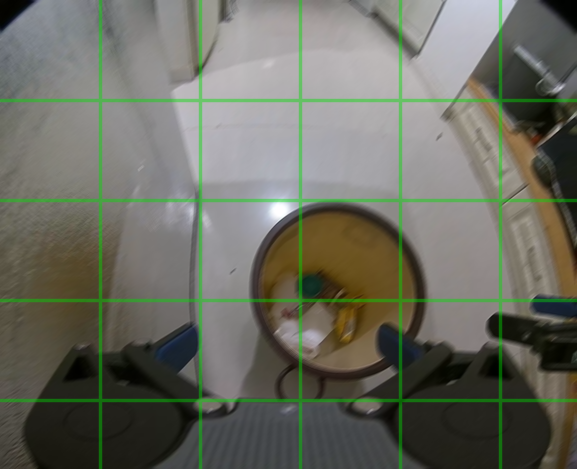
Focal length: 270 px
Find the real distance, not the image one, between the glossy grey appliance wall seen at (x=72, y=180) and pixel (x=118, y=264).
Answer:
10.3 centimetres
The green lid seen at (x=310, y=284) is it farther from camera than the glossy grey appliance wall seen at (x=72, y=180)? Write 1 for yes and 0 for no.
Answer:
1
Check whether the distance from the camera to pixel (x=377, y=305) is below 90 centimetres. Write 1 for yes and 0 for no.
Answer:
1
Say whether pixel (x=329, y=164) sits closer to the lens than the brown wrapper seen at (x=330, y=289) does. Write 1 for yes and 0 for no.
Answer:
0
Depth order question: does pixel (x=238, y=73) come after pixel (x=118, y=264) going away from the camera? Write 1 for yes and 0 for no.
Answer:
1
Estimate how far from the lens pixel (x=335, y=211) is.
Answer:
39.5 centimetres
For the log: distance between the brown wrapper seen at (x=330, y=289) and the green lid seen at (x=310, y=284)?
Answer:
4.7 centimetres
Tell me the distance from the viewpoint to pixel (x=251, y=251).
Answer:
62.0 centimetres
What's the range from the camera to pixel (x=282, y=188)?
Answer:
68.6 centimetres
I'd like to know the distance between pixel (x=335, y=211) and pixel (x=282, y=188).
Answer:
32.7 centimetres
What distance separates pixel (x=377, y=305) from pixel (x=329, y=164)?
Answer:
44.0 centimetres
